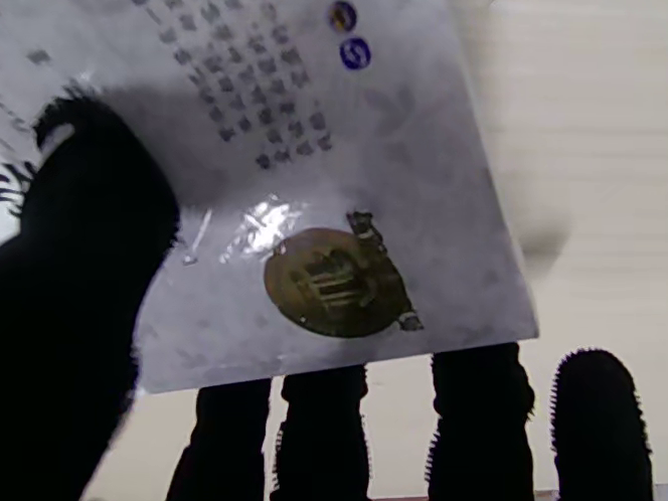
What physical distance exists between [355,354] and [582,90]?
0.232 ft

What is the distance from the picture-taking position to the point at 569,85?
0.319ft

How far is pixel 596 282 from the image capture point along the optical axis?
0.505 feet

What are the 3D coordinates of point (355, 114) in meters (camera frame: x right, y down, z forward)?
(0.004, -0.022, 0.091)

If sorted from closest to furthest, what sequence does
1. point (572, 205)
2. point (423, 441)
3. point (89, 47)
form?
1. point (89, 47)
2. point (572, 205)
3. point (423, 441)

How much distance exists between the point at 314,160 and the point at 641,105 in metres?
0.062

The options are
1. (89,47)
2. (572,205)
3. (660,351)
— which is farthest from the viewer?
(660,351)

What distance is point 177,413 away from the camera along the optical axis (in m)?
0.229

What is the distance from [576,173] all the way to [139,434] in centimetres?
22.0

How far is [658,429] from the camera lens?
0.280 metres

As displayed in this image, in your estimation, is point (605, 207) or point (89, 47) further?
point (605, 207)

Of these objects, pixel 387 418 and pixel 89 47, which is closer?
pixel 89 47

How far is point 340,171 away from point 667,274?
10.8 centimetres

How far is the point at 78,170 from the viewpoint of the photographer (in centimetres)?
8.7

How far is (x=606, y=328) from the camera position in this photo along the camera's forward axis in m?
0.179

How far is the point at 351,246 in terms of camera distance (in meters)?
0.106

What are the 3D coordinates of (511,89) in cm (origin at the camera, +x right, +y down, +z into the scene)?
(3.2, -2.9, 9.8)

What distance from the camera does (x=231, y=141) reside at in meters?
0.096

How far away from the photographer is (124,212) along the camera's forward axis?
8.3cm

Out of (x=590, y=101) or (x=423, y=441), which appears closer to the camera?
(x=590, y=101)

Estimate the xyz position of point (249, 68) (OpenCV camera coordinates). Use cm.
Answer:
(-1.3, -2.8, 8.7)

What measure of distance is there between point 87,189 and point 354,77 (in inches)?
1.73

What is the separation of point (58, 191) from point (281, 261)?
4.2 cm
